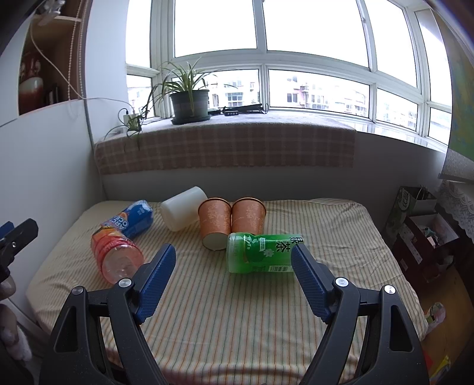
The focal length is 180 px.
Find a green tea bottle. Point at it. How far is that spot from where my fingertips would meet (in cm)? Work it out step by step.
Where the fingertips would meet: pixel (235, 247), depth ≈ 12.9 cm
Green tea bottle: pixel (262, 253), depth ≈ 24.9 cm
Ahead = object depth − fingertip depth = 24.9 − 12.9 = 12.0 cm
Right of the fingertips ≈ 4.0 cm
Down from the fingertips ≈ 4.4 cm
Distance = √(ahead² + right² + down²) = √(12.0² + 4.0² + 4.4²) = 13.4 cm
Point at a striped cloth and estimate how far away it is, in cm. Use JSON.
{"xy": [237, 320], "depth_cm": 20.7}
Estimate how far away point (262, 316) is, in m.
0.210
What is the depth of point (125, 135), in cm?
54.3
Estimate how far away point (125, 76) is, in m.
0.637
